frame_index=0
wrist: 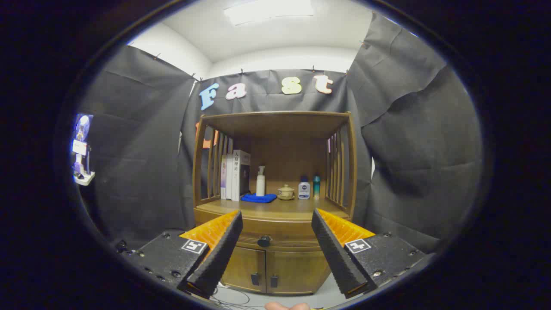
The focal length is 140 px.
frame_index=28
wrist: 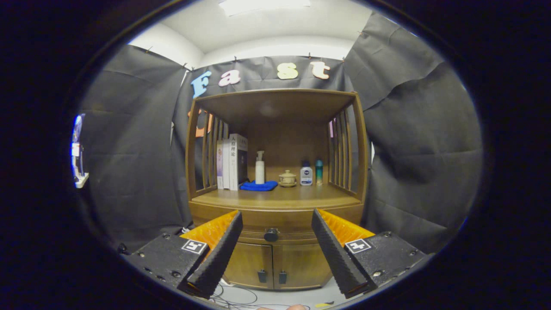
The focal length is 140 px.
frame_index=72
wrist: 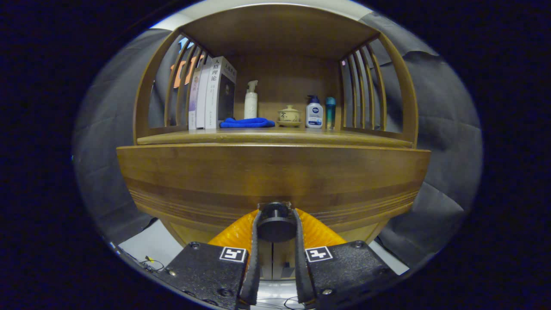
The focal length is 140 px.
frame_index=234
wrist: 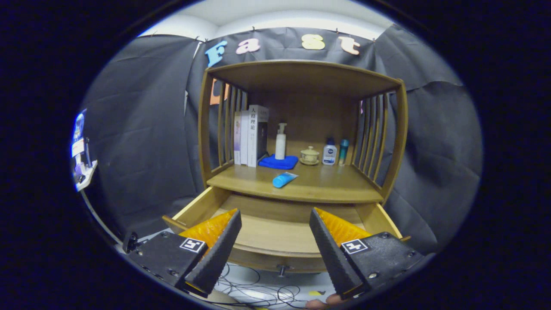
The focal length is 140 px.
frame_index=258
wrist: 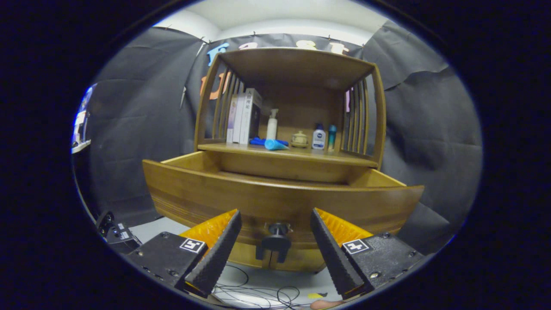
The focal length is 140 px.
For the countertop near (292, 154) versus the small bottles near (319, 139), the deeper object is the small bottles.
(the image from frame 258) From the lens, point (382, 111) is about 28 cm away.
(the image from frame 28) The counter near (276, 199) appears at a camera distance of 43 cm.
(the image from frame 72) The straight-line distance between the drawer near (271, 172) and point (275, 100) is 42 cm.
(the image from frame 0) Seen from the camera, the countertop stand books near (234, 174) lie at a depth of 60 cm.
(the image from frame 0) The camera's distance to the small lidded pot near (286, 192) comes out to 65 cm.
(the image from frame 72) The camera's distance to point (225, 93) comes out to 37 cm.
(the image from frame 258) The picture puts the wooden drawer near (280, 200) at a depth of 15 cm.
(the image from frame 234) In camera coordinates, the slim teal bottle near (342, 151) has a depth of 59 cm.
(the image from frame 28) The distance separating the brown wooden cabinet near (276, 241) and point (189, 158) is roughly 38 cm.
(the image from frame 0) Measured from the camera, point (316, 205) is 54 cm away.
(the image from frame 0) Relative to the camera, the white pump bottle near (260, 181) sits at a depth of 70 cm.
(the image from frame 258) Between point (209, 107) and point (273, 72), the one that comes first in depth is point (273, 72).
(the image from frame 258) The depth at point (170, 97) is 78 cm.
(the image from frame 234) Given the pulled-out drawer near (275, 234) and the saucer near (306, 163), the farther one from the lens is the saucer.
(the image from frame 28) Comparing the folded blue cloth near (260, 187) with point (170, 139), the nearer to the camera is the folded blue cloth near (260, 187).
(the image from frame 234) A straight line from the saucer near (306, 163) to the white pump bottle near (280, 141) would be 16 cm long.
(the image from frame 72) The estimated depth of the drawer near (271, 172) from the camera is 14 cm.
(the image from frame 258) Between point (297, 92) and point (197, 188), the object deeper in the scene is point (297, 92).
